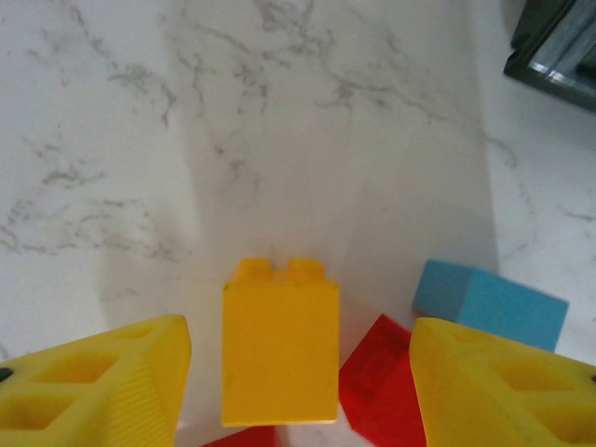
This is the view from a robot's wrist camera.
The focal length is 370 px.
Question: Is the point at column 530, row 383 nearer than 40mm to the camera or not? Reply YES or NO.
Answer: NO

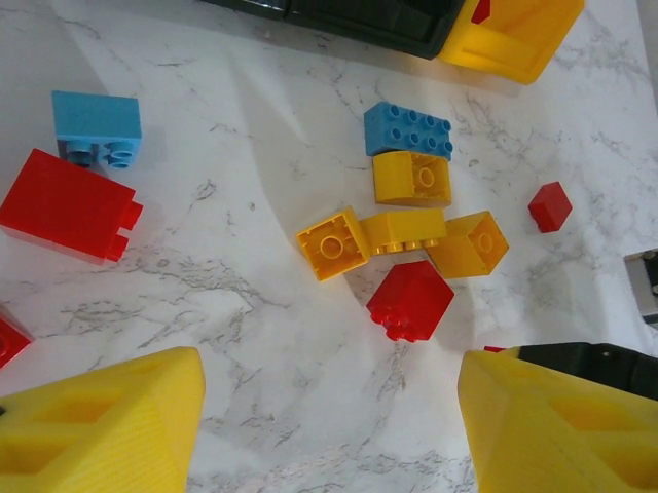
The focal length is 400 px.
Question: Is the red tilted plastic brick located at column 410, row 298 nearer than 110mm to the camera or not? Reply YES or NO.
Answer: NO

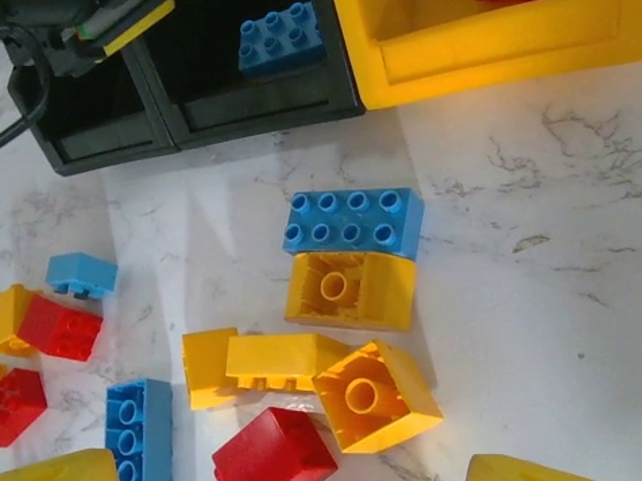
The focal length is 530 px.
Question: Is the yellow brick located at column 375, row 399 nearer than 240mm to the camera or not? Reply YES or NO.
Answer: YES

